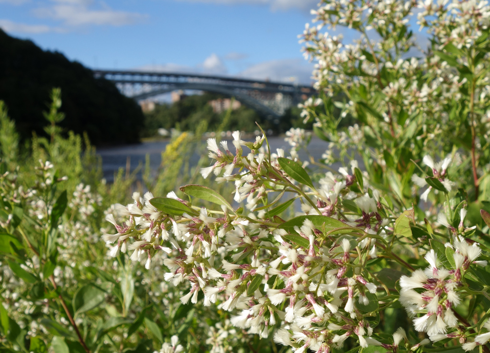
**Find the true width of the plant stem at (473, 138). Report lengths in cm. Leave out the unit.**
0.6

